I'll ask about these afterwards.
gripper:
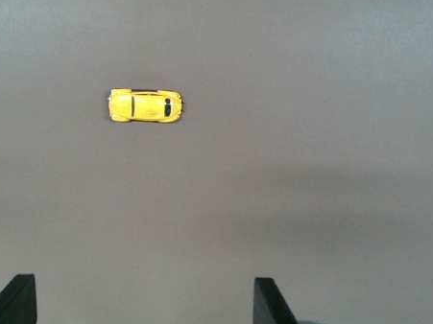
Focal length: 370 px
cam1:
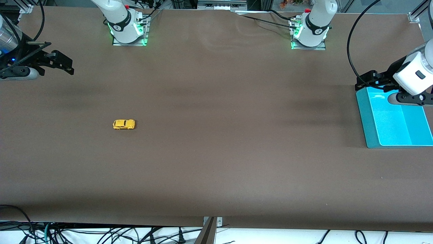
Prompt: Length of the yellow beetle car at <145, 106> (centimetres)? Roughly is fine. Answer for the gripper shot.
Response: About 11 cm.

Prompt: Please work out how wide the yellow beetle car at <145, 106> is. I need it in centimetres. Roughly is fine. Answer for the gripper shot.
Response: About 4 cm.

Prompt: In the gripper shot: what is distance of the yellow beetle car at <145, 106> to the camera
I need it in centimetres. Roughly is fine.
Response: About 52 cm.

